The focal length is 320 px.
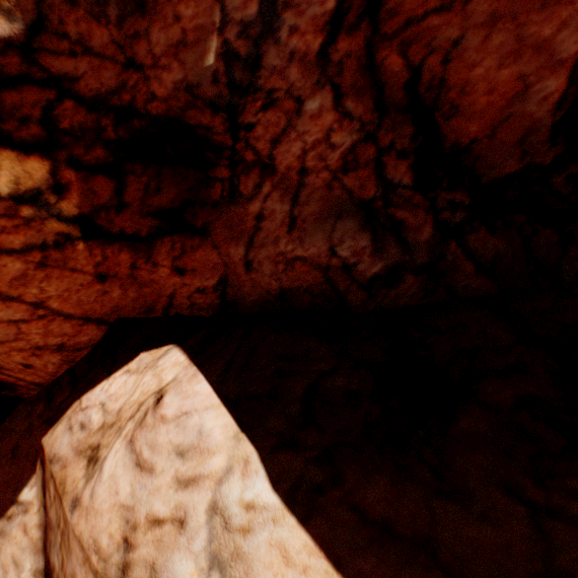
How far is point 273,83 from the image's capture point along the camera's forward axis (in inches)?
161

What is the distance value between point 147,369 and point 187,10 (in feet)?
15.2

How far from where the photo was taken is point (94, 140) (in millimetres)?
4287

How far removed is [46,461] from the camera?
4.72 meters

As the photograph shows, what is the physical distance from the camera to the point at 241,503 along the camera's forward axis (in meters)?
3.06

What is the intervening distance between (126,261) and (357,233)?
138 inches

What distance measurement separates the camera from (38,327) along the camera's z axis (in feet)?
16.1

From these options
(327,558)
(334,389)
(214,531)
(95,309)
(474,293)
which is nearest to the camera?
(327,558)

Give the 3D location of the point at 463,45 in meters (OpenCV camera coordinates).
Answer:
(1.96, -2.74, 3.79)

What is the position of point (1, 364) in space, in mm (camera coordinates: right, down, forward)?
(-4787, 1258, 5188)

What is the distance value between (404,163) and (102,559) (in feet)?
19.3

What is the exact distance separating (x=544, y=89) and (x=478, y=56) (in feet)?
2.79

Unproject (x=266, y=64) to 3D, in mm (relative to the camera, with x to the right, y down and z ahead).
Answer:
(-287, -2749, 4031)

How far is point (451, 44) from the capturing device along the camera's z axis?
12.5 feet

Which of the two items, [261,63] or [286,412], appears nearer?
[286,412]

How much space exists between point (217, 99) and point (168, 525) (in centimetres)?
507

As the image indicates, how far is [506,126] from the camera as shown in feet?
13.8

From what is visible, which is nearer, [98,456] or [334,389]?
[334,389]

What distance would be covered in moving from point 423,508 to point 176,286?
14.1 ft

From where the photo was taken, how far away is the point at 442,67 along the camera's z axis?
3870 mm

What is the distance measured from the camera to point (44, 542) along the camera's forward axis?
14.6 feet

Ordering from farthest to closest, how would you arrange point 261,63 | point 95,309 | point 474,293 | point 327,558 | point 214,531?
point 95,309, point 474,293, point 261,63, point 214,531, point 327,558

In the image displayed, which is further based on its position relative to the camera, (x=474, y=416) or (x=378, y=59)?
(x=378, y=59)
